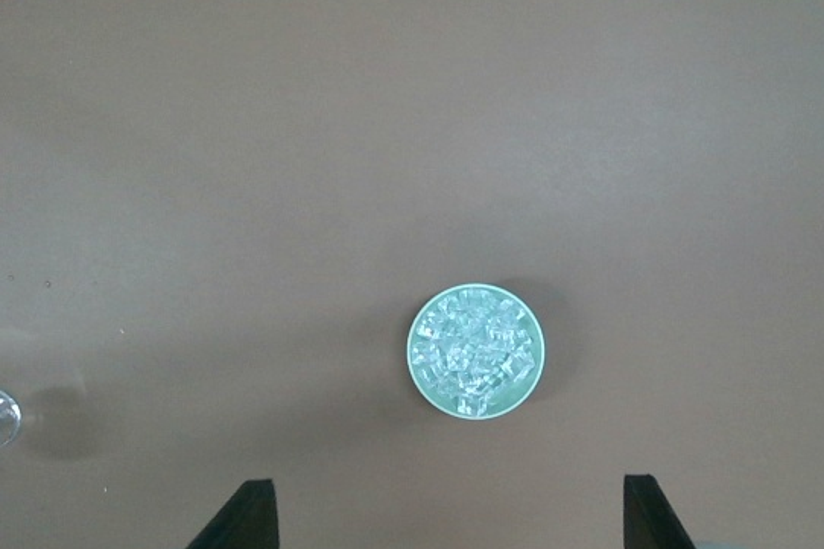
Query: Distance the end effector must still advance to come level with the small green bowl seen at 514,393, in inches? Reply in plain English.
Result: Something like 16 inches.
Query: Where's the small green bowl seen at 514,393 relative to the claw, left or right? Reply in plain English.
Result: Going by the photo, right.
